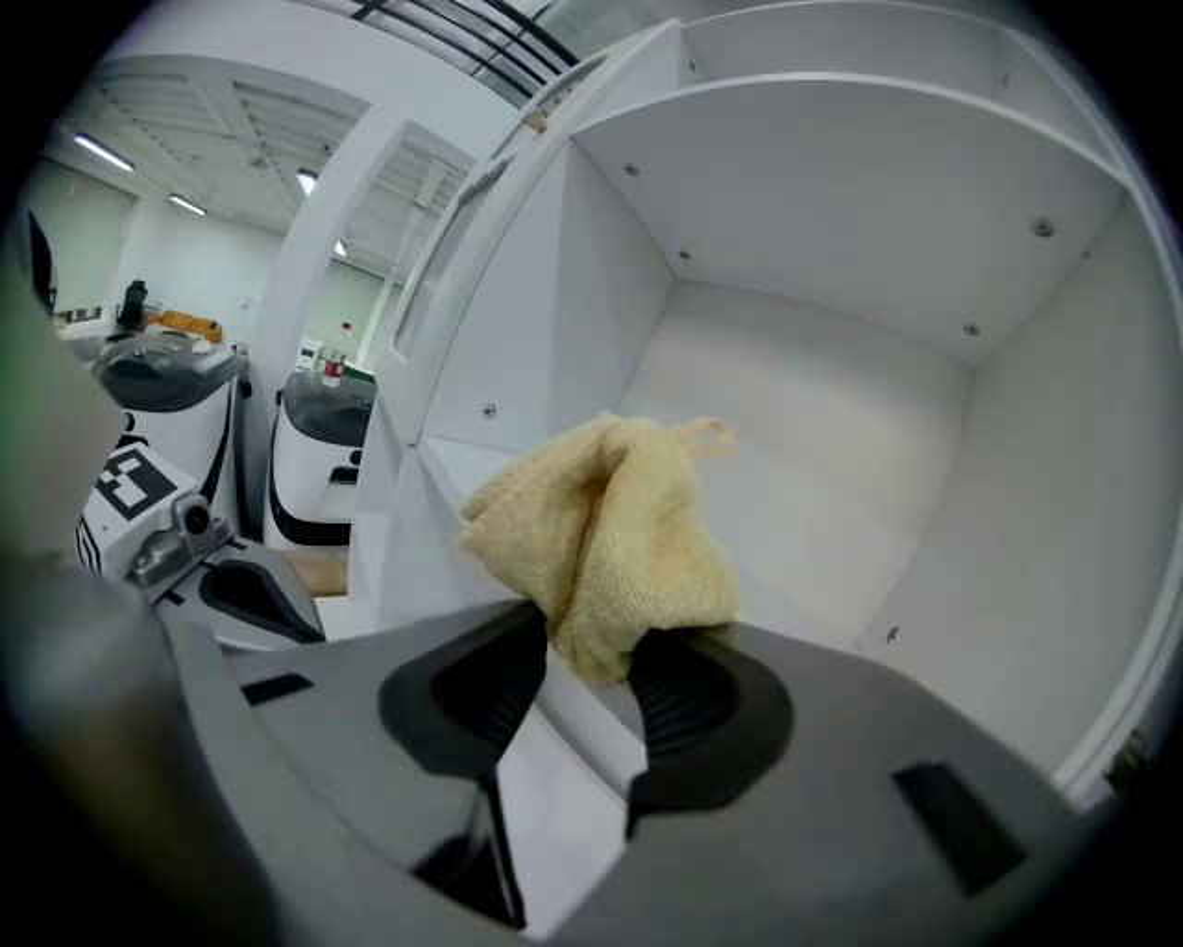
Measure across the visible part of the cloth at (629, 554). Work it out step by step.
True span: about 7.2 cm
Edge pixels: (563, 431), (670, 628)
Span in the image = sqrt((670 - 563)^2 + (628 - 431)^2) = 224 px
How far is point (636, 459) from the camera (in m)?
0.089
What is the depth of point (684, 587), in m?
0.073
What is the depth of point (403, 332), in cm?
31.9
